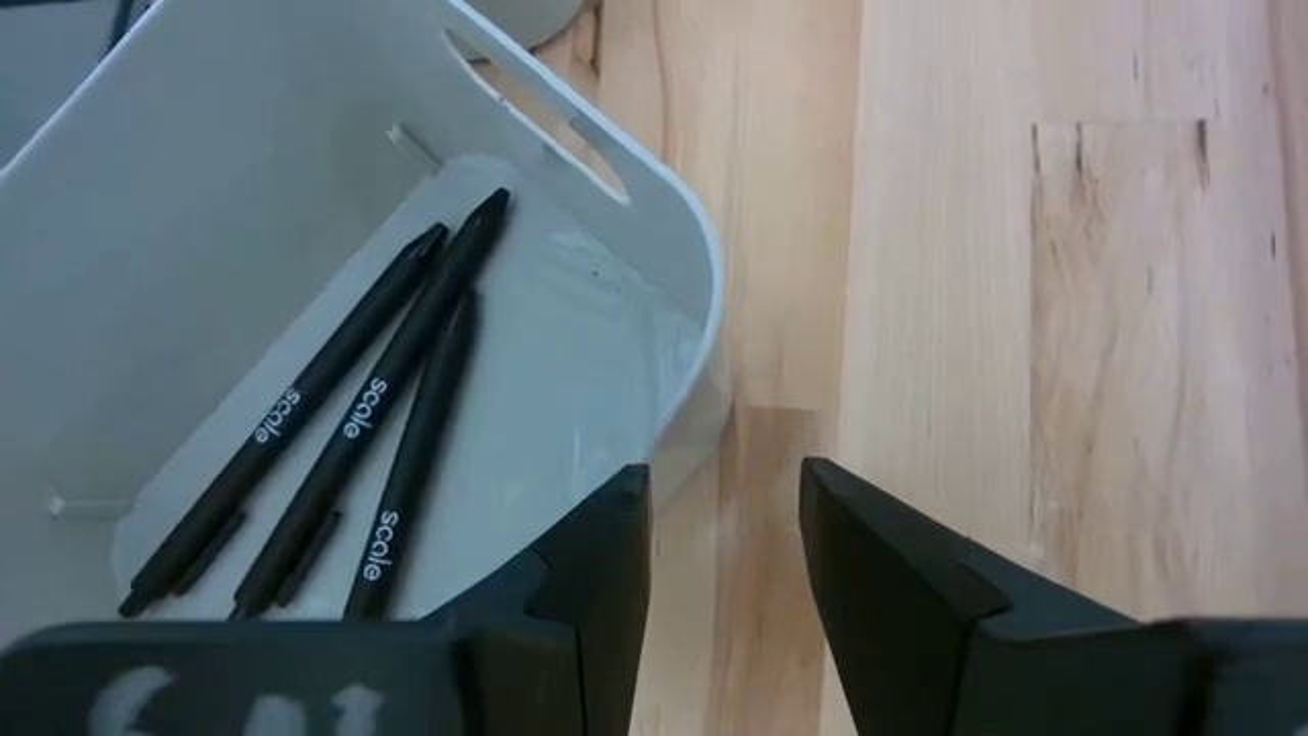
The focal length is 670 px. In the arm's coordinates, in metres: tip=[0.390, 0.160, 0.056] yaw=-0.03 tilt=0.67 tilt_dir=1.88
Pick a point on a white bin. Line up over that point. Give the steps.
White bin: pixel (244, 244)
Going straight down, the gripper lands at: (760, 514)
Offset right in the picture ≈ -0.124 m
Offset up in the picture ≈ 0.066 m
Picture right, in the arm's axes = (cos(yaw), sin(yaw)) = (cos(-0.03), sin(-0.03)) = (1.000, -0.030)
Picture up, in the arm's axes = (-sin(yaw), cos(yaw)) = (0.030, 1.000)
Move = offset right × picture right + offset up × picture up = -0.124 × (1.000, -0.030) + 0.066 × (0.030, 1.000) = (-0.122, 0.070) m
New position = tip + move = (0.390, 0.160) + (-0.122, 0.070) = (0.268, 0.230) m
Distance to move = √((-0.122)² + 0.070²) = 0.141 m
Lined up before the move (within 0.02 m)? 0.141 ≥ 0.02, so no
